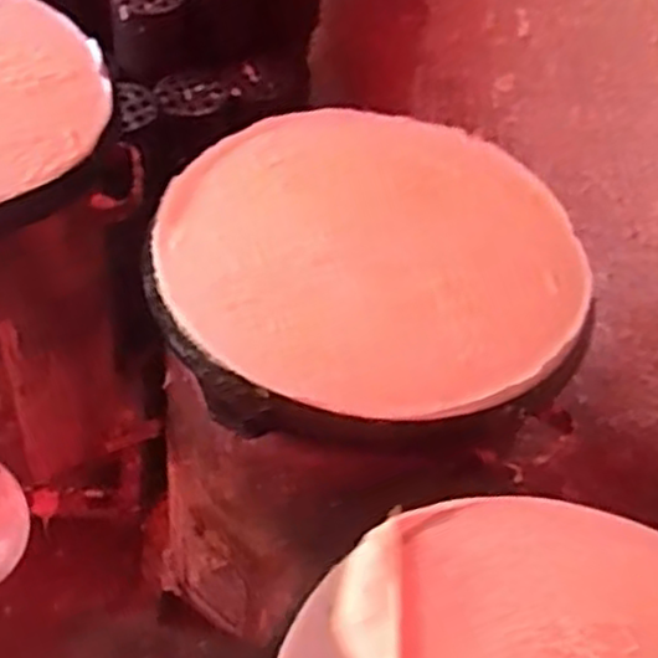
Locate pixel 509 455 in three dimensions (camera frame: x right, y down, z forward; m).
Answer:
(0.153, 0.110, 0.762)

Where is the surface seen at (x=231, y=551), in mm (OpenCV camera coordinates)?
(-103, 237, 903)

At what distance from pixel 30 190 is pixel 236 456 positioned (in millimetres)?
307

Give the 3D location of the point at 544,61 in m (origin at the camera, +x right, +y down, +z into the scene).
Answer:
(0.289, -0.360, 1.302)

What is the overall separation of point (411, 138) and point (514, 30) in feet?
1.599

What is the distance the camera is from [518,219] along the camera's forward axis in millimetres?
862

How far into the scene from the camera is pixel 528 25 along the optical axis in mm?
1295

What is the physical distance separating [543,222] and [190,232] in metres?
0.331

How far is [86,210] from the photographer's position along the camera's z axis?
0.911 meters

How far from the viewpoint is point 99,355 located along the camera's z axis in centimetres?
103.5

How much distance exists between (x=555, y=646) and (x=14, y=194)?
1.917 feet

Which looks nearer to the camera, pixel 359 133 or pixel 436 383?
pixel 436 383

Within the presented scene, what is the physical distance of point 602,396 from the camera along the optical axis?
4.754ft

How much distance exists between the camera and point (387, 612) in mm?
544

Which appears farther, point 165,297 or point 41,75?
point 41,75

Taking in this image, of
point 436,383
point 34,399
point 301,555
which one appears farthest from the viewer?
point 34,399

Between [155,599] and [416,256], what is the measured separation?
857 mm

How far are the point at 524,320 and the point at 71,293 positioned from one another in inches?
18.46

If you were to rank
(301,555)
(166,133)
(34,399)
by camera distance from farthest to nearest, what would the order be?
(166,133), (34,399), (301,555)

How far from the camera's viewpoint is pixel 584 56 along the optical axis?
4.109 feet

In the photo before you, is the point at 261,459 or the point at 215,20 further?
the point at 215,20

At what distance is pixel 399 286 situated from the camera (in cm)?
77.2

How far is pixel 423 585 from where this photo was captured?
595 mm
